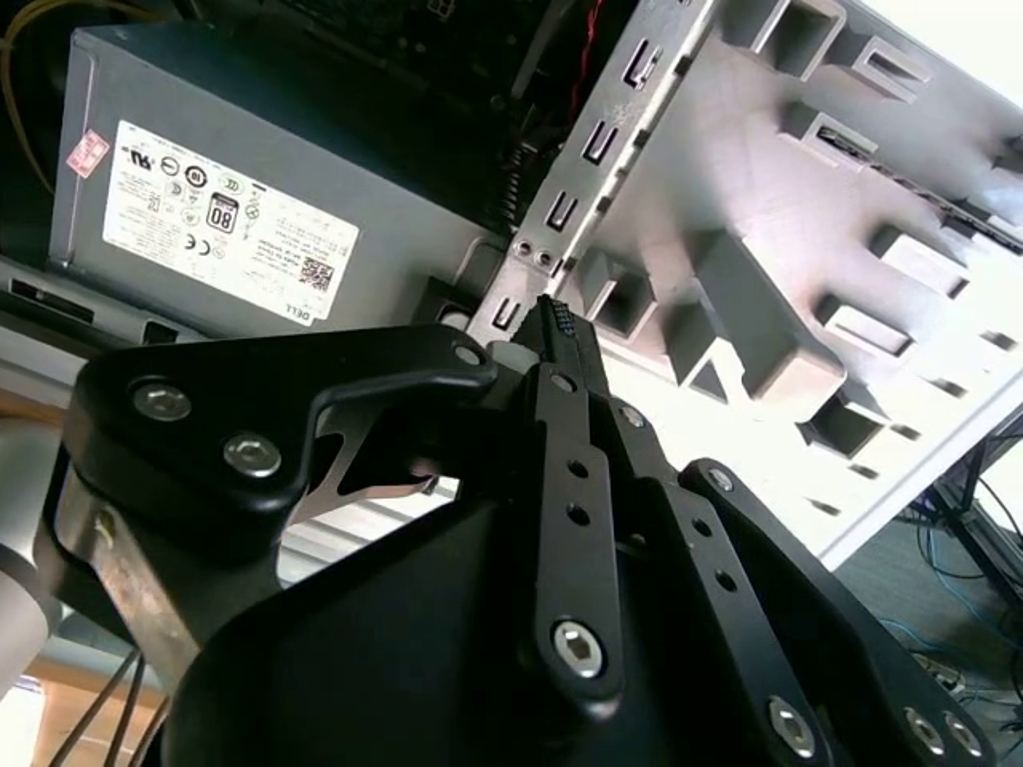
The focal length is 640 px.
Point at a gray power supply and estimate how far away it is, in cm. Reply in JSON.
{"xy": [250, 192], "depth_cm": 19.9}
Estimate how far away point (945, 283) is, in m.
0.353
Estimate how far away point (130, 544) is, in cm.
7.2
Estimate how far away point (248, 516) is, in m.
0.071
